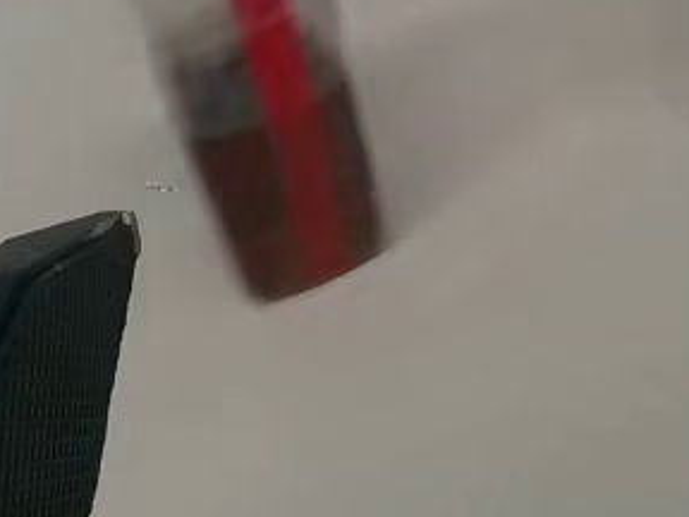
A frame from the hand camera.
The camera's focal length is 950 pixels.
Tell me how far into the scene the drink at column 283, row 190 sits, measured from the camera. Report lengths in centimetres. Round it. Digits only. 22
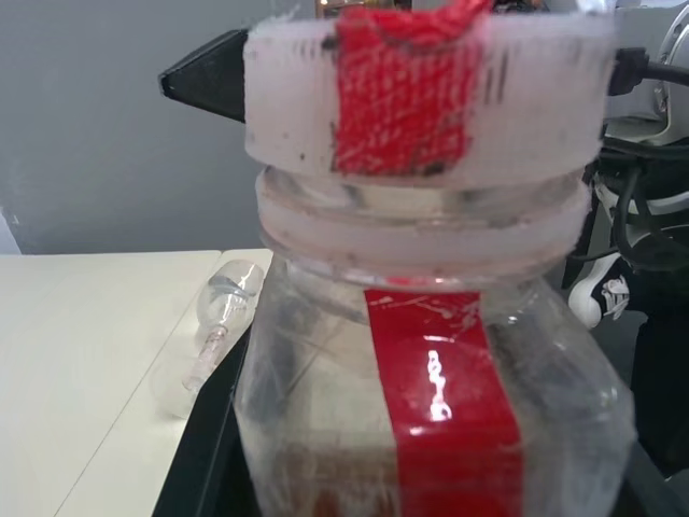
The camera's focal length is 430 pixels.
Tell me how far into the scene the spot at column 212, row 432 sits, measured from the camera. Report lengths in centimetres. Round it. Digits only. 6
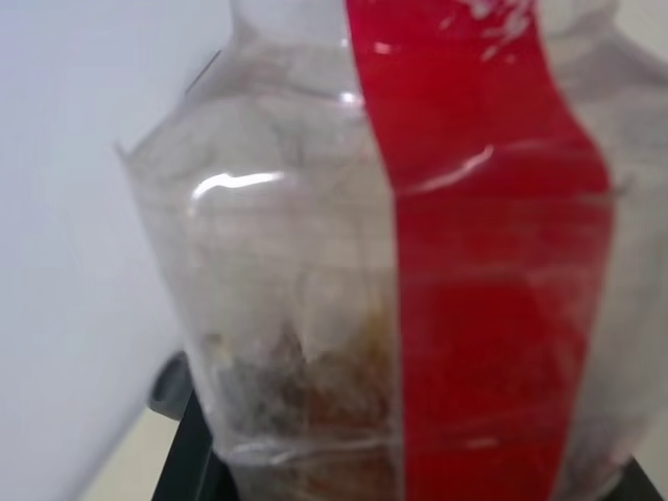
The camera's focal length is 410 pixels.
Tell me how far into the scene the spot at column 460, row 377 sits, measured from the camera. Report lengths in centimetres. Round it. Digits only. 10
